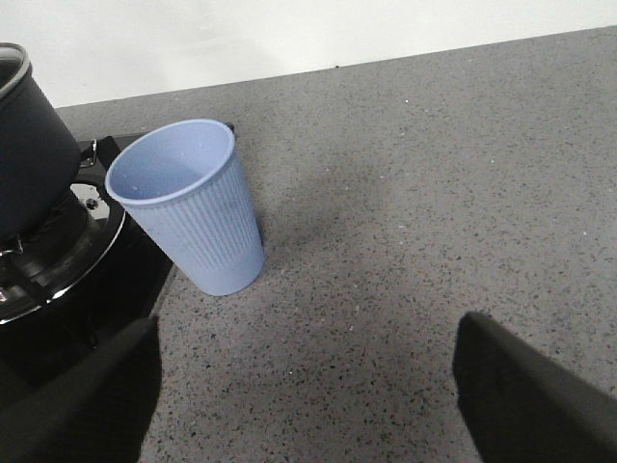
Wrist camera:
Input: Measured horizontally, which is nearer the right border of the photo: the light blue ribbed cup at pixel (x=164, y=185) or the metal-rimmed lid at pixel (x=13, y=57)?
Output: the light blue ribbed cup
Input: Quick one, camera's view: which side of the metal-rimmed lid at pixel (x=13, y=57) is closer to the gripper, left or right?
Output: right
